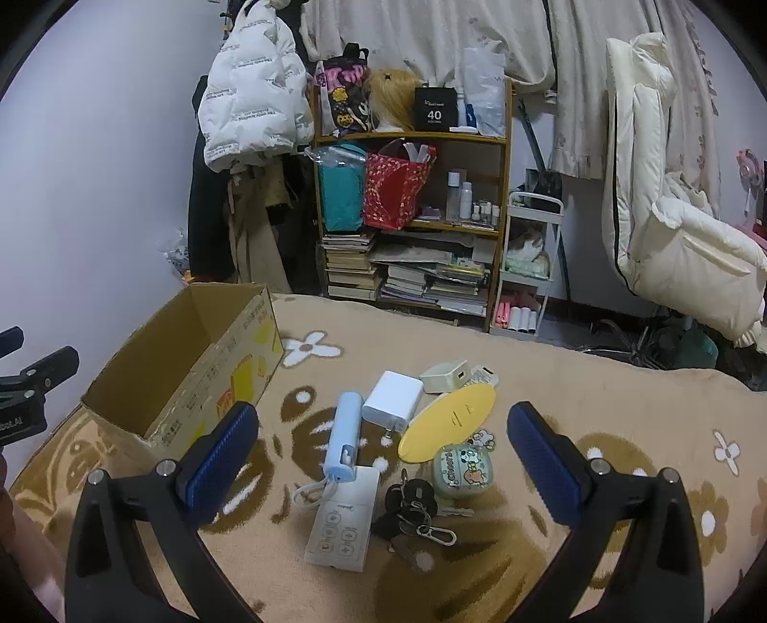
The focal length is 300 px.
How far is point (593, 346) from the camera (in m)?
1.004
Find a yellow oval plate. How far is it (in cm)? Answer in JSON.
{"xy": [454, 416], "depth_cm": 29.7}
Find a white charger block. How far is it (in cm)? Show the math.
Location: (389, 407)
Opposite edges: (372, 391), (415, 410)
Size in pixels = √((415 - 372)² + (410 - 391)²) = 47 px
True size ≈ 5.3 cm
Distance from the camera = focal length · true size / size in pixels = 300 · 5.3 / 47 = 33.8 cm
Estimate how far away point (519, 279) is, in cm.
95.2
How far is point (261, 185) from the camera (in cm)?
99.4
